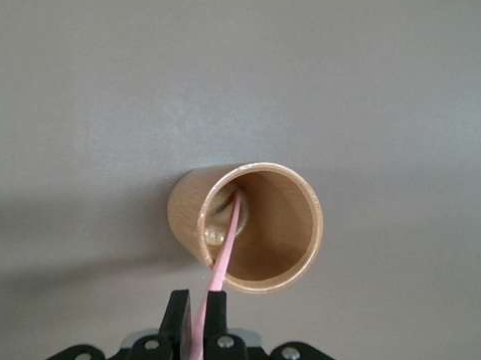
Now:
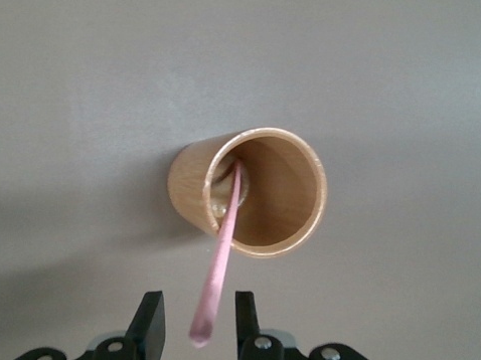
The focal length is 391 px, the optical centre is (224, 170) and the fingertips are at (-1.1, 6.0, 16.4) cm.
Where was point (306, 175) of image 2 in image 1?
[303, 211]
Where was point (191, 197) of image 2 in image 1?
[187, 227]
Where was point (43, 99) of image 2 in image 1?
[50, 118]
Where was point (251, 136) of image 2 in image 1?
[249, 170]
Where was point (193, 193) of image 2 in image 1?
[189, 223]
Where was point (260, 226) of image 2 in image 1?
[254, 259]
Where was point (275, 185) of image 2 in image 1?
[273, 217]
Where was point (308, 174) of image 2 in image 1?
[305, 210]
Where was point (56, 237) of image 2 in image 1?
[56, 254]
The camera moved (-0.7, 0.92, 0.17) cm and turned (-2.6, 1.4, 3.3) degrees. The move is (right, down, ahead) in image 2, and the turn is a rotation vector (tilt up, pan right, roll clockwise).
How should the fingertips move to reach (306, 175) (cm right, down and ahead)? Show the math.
In image 1: (303, 211)
Lens distortion: small
Corrected for the turn = (303, 211) rotated by (2.6, -1.4, -3.3) degrees = (295, 189)
Shift in y = 189 − 175 = 14 px
Pixels from centre = 189 − 170 = 19 px
Depth = (focal length × move down − pixels from centre × move ahead) ÷ shift = (391 × 0.92 − 19 × 0.17) ÷ 14 = (359.72 − 3.23) ÷ 14 = 356.49 ÷ 14 = 25.5 cm
Right of the camera = (x − centre x) × depth ÷ focal length = (306 − 224) × 25.5 ÷ 391 = 5.3 cm
Down from the camera = (y − centre y) × depth ÷ focal length = (175 − 170) × 25.5 ÷ 391 = 0.3 cm
From the fingertips = (right, down, depth) − fingertips = (5.3, 0.3, 25.5) − (-1.1, 6.0, 16.4) = (6.4, -5.7, 9.1) cm
Would closing now pinch that exact spot? no
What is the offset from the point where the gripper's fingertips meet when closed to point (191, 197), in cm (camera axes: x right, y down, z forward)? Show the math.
In image 1: (187, 227)
Lens distortion: small, but the parallax is too slight for a reliable depth
Estimated depth ≈ 24.9 cm
Right of the camera = (x − centre x) × depth ÷ focal length = (191 − 224) × 24.9 ÷ 391 = -2.1 cm
Down from the camera = (y − centre y) × depth ÷ focal length = (197 − 170) × 24.9 ÷ 391 = 1.7 cm
From the fingertips = (right, down, depth) − fingertips = (-2.1, 1.7, 24.9) − (-1.1, 6.0, 16.4) = (-1.0, -4.3, 8.5) cm
Would closing now pinch that exact spot? no
